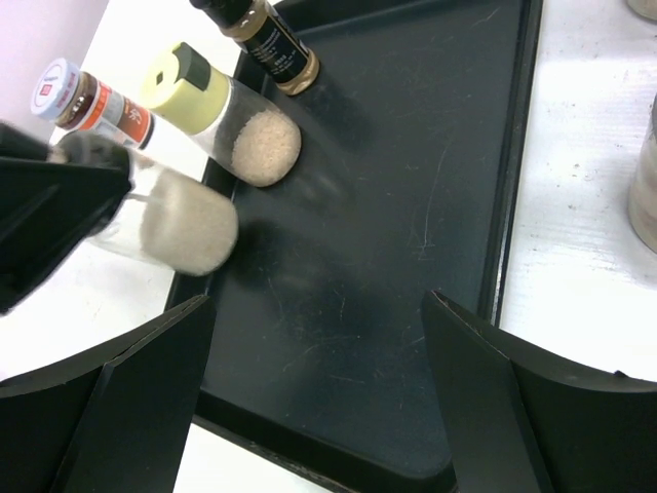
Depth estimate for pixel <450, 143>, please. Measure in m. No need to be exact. Its depth is about 0.25 meters.
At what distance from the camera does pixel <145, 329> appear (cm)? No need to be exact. 11 centimeters, roughly.
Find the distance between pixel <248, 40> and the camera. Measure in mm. Around 284 millimeters.
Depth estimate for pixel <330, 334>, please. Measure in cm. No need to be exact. Maybe 26 centimeters.
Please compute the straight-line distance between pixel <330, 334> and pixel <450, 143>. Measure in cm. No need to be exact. Just about 14 centimeters.
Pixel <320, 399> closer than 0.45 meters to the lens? yep
